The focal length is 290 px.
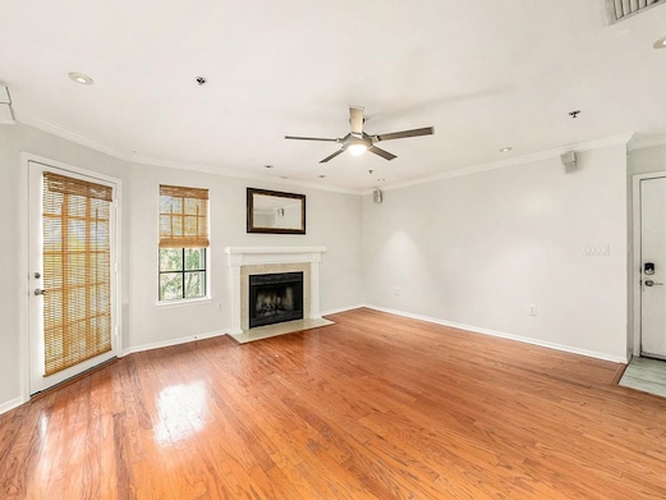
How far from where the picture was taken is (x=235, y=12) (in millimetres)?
1485

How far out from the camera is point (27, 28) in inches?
61.0

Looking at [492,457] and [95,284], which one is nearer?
[492,457]

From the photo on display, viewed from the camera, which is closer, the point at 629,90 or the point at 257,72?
the point at 257,72

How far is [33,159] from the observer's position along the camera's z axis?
2.54 meters

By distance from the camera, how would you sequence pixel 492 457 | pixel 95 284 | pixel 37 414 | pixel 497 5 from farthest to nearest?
pixel 95 284 → pixel 37 414 → pixel 492 457 → pixel 497 5

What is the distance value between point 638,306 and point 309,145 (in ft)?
14.2

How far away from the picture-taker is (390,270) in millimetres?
5806

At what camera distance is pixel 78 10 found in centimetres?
144

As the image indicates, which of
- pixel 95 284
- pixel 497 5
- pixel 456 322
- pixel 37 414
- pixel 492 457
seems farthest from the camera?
pixel 456 322

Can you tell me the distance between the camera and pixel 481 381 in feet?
9.76

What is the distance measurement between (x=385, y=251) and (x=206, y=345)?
11.9 feet

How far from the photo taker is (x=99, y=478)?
1670mm

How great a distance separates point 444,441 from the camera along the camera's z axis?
207 cm

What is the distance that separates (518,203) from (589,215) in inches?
30.7

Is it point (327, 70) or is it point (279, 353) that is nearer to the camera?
point (327, 70)

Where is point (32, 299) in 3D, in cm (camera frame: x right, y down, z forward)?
(-270, 45, 253)

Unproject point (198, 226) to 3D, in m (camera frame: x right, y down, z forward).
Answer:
(-1.97, -0.33, 4.20)

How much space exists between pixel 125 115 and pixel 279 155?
167 cm

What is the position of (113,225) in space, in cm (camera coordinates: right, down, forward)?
(-260, -28, 336)

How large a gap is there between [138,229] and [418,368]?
381cm

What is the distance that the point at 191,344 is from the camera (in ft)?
13.0

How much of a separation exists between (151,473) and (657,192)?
17.9 feet
